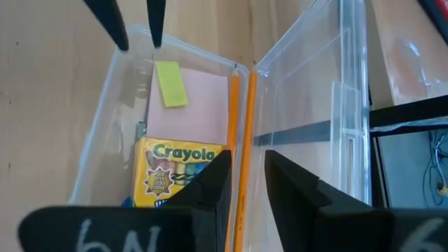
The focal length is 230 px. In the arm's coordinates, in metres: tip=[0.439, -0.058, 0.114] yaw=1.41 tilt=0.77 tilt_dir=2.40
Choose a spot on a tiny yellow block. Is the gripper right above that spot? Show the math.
Tiny yellow block: pixel (170, 83)
Where the gripper would land: (173, 175)
Gap right in the image ≈ -0.011 m
Gap up in the image ≈ 0.086 m
Image right, in the arm's axes = (cos(yaw), sin(yaw)) = (cos(1.41), sin(1.41)) = (0.160, 0.987)
Image up, in the arm's axes = (-sin(yaw), cos(yaw)) = (-0.987, 0.160)
Move = gap right * image right + gap up * image up = -0.011 * (0.160, 0.987) + 0.086 * (-0.987, 0.160) = (-0.087, 0.003) m
Goal = tip + move = (0.439, -0.058) + (-0.087, 0.003) = (0.352, -0.055) m
Length of the move = sqrt((-0.087)^2 + 0.003^2) = 0.087 m
Lined up (within 0.02 m)? 0.087 >= 0.02, so no
